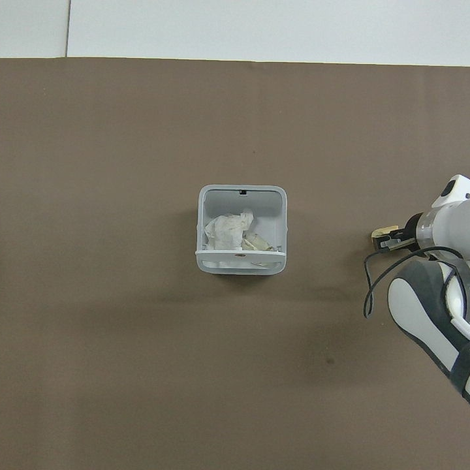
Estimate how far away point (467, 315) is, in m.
0.537
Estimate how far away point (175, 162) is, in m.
0.898
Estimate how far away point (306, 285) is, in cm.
86.7
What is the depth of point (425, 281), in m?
0.539
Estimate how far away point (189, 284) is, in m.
0.862
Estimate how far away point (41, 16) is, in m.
0.942
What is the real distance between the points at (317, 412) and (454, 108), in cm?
67.0
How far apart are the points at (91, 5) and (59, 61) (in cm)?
14.0
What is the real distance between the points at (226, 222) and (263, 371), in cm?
29.2
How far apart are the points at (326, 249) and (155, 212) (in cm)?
34.7
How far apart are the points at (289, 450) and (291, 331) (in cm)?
21.5
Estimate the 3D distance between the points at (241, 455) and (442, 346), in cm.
48.6
